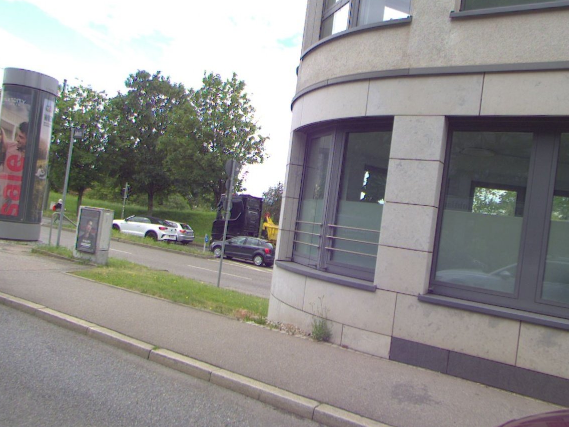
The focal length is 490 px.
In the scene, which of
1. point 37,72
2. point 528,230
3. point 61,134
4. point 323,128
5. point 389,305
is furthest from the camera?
point 61,134

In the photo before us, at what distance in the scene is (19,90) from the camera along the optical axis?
1465 cm

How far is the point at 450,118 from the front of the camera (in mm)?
5585

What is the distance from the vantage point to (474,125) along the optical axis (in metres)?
5.49

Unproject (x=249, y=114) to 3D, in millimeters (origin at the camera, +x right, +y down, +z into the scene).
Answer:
(-2433, -6765, 35494)

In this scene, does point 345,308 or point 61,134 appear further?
point 61,134

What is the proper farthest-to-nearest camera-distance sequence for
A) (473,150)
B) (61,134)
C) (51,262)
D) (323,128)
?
(61,134) → (51,262) → (473,150) → (323,128)

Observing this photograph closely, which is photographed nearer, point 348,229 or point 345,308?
point 345,308

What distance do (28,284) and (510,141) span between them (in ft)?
24.9

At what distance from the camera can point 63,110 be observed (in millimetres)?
37497

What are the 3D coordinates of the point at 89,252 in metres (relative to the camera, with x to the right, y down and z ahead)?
(-4.13, 0.80, 10.72)

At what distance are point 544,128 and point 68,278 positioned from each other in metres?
7.69

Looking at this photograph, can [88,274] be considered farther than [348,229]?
Yes

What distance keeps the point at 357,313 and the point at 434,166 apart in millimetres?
1916

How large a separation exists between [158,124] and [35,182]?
1053 inches

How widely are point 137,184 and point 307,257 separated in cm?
3585

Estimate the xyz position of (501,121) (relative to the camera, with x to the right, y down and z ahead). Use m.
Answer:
(2.38, -0.97, 5.33)

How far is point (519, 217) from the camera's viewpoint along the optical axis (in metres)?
5.23

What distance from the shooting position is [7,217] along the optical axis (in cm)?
1467

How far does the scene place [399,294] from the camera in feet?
18.5

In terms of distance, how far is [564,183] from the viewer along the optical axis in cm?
499

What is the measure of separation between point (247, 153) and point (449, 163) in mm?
30345

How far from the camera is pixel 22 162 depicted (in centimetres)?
1478
